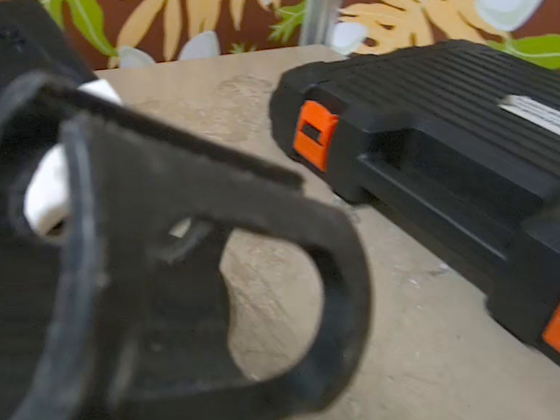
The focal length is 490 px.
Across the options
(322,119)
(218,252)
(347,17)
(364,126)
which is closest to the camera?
(218,252)

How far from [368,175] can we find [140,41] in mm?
424

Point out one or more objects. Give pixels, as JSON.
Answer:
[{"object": "black U-shaped clip", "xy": [149, 267]}]

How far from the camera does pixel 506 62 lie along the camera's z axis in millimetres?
556

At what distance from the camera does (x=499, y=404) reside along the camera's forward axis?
31.8 cm

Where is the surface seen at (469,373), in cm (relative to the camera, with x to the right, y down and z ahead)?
(10.4, 8.7, 33.1)

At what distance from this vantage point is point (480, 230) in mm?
363

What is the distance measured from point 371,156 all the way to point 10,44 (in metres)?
0.35

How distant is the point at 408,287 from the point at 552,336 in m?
0.08

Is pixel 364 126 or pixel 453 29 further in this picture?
pixel 453 29

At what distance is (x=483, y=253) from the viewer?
1.150ft

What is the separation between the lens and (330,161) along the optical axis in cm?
43.9

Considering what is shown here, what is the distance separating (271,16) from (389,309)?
0.56 m

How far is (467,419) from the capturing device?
1.002 ft

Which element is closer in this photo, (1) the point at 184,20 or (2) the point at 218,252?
(2) the point at 218,252

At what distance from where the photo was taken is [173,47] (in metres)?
0.70

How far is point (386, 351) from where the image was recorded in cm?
33.0

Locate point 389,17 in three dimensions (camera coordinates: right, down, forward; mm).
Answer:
(148, -260, 735)
